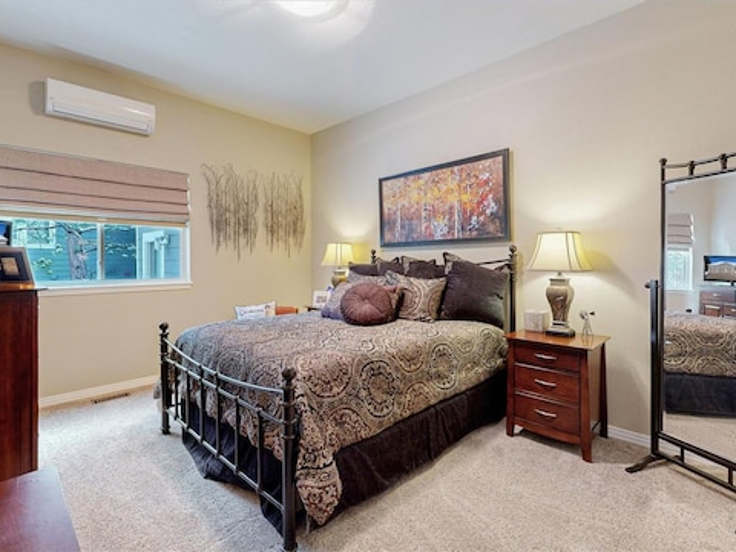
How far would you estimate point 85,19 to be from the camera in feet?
8.78

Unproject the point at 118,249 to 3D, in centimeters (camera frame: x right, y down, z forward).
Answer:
(-232, -25, 369)

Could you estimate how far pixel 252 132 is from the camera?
4.44 metres

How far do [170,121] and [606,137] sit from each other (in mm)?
3738

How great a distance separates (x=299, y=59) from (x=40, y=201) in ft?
7.66

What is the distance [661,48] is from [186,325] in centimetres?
442

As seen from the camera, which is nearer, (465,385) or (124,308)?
(465,385)

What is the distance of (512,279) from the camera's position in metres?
3.16

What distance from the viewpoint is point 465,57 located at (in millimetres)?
3165

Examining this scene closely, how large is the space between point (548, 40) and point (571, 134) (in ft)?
2.41

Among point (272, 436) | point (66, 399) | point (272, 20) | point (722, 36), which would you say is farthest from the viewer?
point (66, 399)

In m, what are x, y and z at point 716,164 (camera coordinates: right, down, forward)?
(1.99, -0.63, 2.23)

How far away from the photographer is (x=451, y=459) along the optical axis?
234 centimetres

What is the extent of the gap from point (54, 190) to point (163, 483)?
8.32ft

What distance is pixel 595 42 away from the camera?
2.69 m

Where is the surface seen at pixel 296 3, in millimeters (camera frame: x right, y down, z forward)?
(-448, -1719, 2496)

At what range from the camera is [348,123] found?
14.9 ft

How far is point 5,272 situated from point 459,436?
2710 millimetres

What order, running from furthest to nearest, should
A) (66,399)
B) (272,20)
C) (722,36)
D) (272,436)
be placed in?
1. (66,399)
2. (272,20)
3. (722,36)
4. (272,436)

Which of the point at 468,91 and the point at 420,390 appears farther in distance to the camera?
the point at 468,91

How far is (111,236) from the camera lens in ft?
11.9

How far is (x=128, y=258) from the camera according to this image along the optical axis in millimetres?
3752
